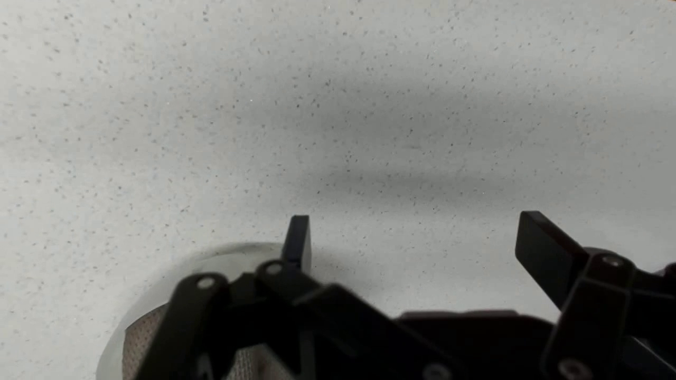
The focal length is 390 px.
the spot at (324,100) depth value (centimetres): 31.8
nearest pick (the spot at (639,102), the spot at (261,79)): spot at (261,79)
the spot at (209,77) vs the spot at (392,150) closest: spot at (209,77)
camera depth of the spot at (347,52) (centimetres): 30.4
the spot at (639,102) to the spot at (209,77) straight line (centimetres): 41.2
